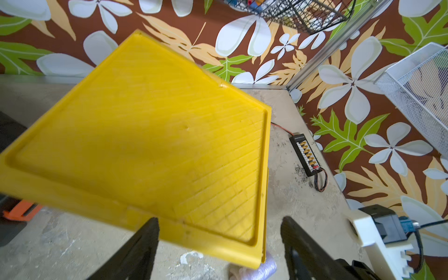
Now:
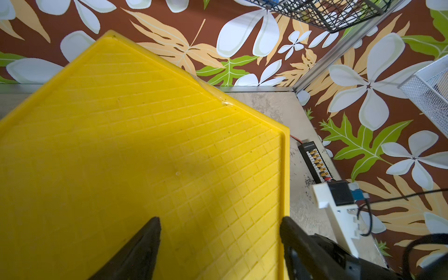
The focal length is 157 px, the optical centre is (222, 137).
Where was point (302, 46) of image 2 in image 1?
[293, 47]
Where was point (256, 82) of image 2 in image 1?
[252, 80]
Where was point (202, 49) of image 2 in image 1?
[203, 48]
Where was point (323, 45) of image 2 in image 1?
[312, 47]
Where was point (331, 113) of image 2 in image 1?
[320, 109]
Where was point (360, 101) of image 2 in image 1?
[345, 97]
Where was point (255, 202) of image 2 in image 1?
[242, 154]
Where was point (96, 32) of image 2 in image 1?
[114, 32]
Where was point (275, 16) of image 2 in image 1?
[266, 20]
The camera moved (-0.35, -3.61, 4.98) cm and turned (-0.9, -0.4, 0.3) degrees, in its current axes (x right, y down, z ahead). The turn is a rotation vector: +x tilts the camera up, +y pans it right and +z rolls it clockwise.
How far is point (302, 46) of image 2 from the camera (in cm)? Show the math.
Match in image 1: (293, 47)
Lens distortion: small, but non-square pixels can throw off triangulation
Depth by eye ≈ 49.8 cm
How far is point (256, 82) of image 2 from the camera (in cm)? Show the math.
Match in image 1: (252, 80)
Lens distortion: small
Without the rotation = (252, 80) rotated by (0.9, 0.4, -0.3) degrees = (253, 77)
Disparity in y = 77 - 82 = -5 px, too small to triangulate
Depth by eye ≈ 58.4 cm
